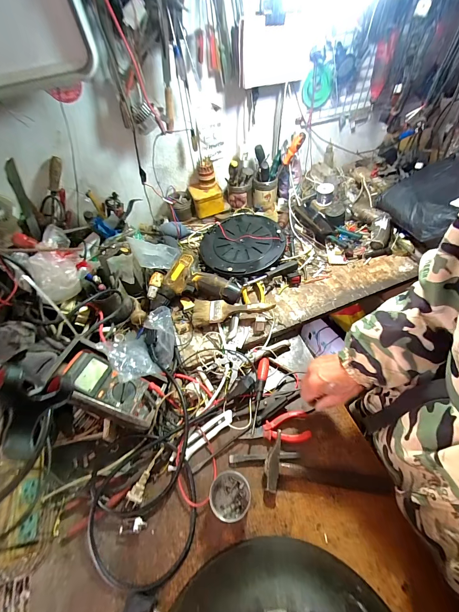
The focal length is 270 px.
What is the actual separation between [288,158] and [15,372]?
2.990 feet

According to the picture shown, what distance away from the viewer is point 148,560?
1.351 ft

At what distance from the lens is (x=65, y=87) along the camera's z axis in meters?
0.634

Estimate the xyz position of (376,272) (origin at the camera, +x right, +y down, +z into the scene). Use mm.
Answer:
(406, -92, 734)

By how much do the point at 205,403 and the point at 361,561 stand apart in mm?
345

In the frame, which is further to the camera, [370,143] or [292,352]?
[370,143]

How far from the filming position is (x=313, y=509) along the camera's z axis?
0.442 meters

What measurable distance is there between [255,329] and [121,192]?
0.619m

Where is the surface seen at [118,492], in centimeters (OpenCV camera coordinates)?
(-19.2, 32.2, 45.8)

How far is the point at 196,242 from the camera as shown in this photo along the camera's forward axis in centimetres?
86.2

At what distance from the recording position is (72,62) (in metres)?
0.579

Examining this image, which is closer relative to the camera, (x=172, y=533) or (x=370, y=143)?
(x=172, y=533)

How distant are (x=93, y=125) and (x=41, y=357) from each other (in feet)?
2.030

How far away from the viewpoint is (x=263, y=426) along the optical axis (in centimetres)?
51.5

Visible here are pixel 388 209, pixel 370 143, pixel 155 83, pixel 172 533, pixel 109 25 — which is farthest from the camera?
pixel 370 143

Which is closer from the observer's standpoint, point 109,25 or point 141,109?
point 109,25

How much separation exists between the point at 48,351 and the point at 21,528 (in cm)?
27.5

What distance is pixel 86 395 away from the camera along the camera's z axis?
1.561 ft

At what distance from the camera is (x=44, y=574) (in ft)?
1.340

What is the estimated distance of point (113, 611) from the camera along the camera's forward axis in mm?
377

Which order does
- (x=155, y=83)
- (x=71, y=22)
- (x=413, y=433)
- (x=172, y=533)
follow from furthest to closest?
(x=155, y=83) → (x=71, y=22) → (x=172, y=533) → (x=413, y=433)

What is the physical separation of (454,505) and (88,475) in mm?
538

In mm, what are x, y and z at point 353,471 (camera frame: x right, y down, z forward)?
(221, 293, 472)
